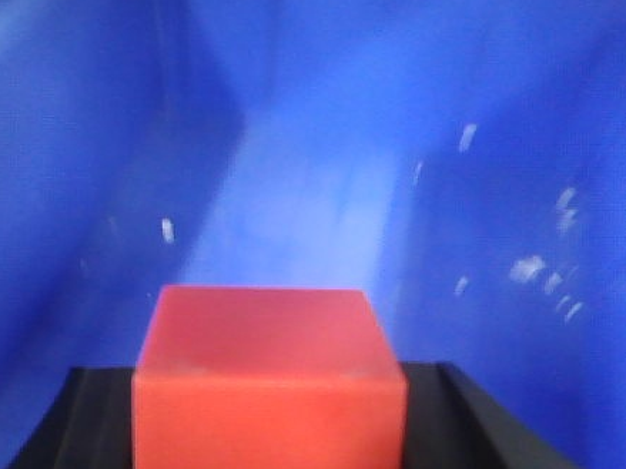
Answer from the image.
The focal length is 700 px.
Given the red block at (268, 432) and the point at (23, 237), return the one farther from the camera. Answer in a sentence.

It's the point at (23, 237).

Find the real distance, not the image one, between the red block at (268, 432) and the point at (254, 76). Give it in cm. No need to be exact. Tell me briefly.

roughly 44cm

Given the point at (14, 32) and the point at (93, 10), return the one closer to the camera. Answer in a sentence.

The point at (14, 32) is the nearer one.

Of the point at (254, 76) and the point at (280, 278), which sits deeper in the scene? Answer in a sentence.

The point at (254, 76) is the more distant one.

